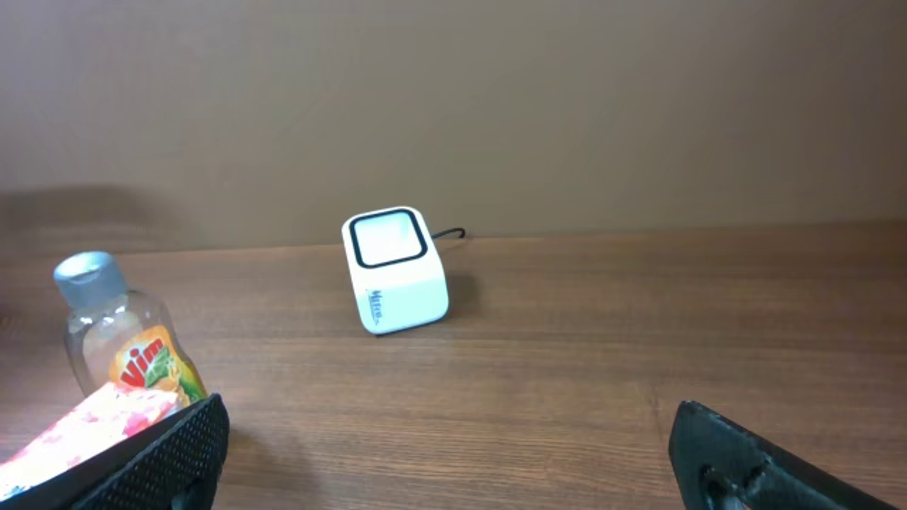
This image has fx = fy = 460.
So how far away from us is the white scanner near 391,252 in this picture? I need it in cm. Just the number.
46.2
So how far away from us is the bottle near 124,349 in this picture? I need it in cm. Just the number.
28.5
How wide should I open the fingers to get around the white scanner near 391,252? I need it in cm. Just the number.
8.6
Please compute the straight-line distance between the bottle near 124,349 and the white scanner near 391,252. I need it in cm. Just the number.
23.8
